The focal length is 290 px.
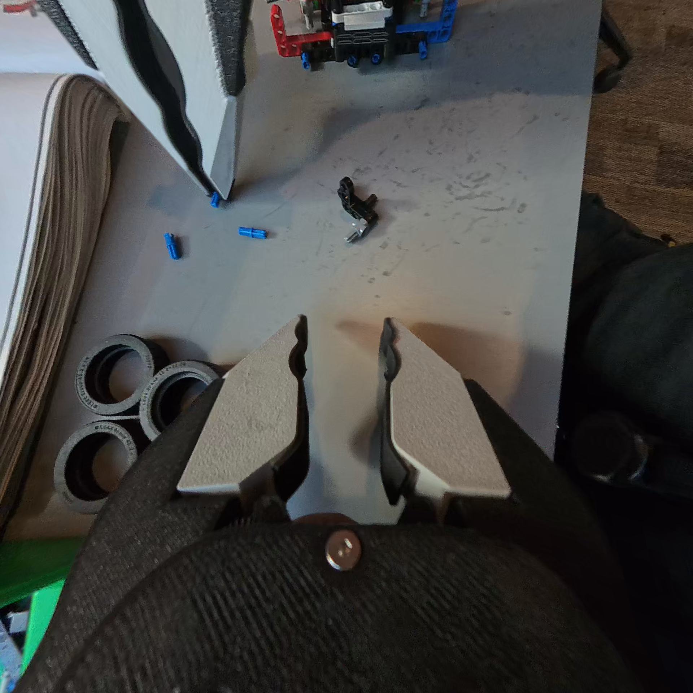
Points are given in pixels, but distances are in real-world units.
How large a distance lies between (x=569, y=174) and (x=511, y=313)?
0.098 meters

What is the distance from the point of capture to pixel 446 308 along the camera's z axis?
163mm

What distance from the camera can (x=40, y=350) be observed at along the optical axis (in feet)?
0.515

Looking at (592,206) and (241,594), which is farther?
(592,206)

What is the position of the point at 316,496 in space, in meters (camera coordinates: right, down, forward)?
(-0.015, 0.075, 0.145)

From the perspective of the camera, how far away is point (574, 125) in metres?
0.183

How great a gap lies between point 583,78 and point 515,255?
13.8 centimetres

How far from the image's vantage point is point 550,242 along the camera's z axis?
16.8 centimetres

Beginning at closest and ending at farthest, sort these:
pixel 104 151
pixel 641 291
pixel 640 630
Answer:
1. pixel 640 630
2. pixel 641 291
3. pixel 104 151

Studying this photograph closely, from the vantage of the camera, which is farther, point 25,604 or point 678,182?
point 678,182

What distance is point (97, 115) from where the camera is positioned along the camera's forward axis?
17.9 centimetres

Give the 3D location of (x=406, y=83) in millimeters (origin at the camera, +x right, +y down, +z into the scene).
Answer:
(41, -179, 198)

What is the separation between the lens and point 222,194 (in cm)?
17.5

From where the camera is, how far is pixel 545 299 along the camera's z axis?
0.527 feet

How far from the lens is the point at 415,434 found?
7.5 centimetres

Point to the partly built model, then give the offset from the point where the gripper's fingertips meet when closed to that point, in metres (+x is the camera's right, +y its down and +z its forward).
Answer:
(362, 34), offset (0.010, -0.178, 0.027)

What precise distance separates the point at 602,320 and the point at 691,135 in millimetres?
1413

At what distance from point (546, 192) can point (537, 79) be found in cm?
8.6
